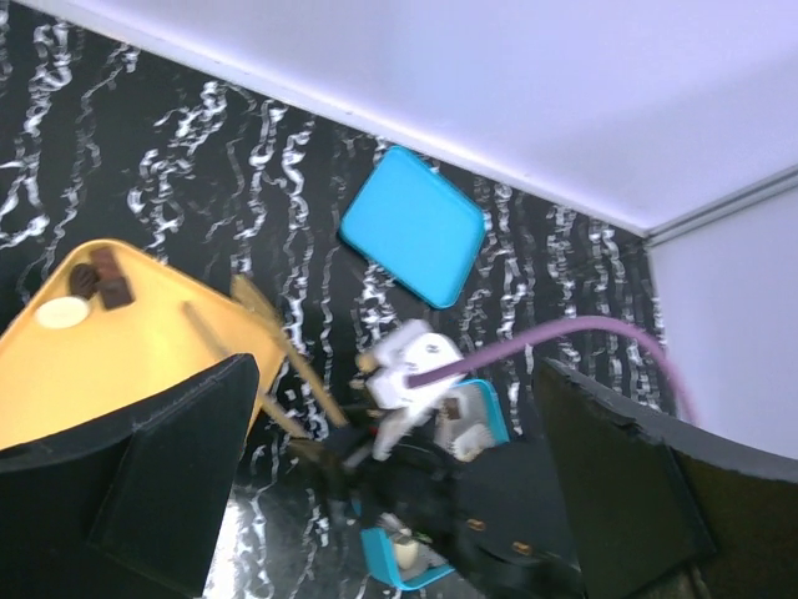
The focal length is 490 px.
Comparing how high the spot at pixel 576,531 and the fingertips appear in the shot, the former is lower.
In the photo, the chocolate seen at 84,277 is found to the left of the gripper.
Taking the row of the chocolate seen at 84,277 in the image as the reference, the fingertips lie below it.
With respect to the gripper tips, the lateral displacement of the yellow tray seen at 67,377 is 29.3 cm left.
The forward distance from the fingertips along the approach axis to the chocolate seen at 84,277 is 22.1 cm.
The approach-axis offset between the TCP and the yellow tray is 14.2 cm.
